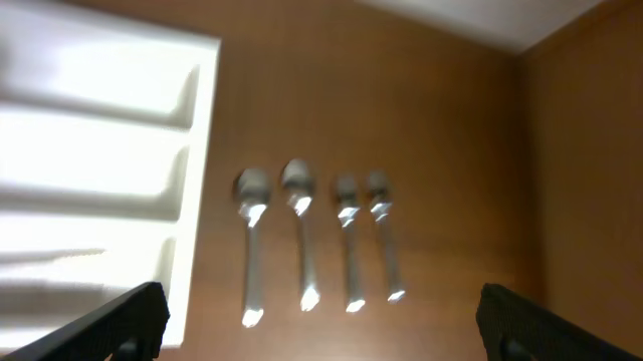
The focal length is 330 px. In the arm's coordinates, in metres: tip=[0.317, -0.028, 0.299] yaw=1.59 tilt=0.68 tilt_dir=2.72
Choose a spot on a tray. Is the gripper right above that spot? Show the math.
Tray: pixel (101, 170)
Spot straight below the gripper: (232, 252)
Offset right in the picture ≈ -0.146 m
Offset up in the picture ≈ 0.089 m
Picture right, in the arm's axes = (cos(yaw), sin(yaw)) = (cos(1.59), sin(1.59)) = (-0.019, 1.000)
Picture up, in the arm's axes = (-sin(yaw), cos(yaw)) = (-1.000, -0.019)
Move = offset right * picture right + offset up * picture up = -0.146 * (-0.019, 1.000) + 0.089 * (-1.000, -0.019) = (-0.086, -0.148) m
New position = tip + move = (0.317, -0.028) + (-0.086, -0.148) = (0.231, -0.176) m
Distance to move = sqrt((-0.086)^2 + (-0.148)^2) = 0.171 m
Lined up (within 0.02 m)? 0.171 >= 0.02, so no
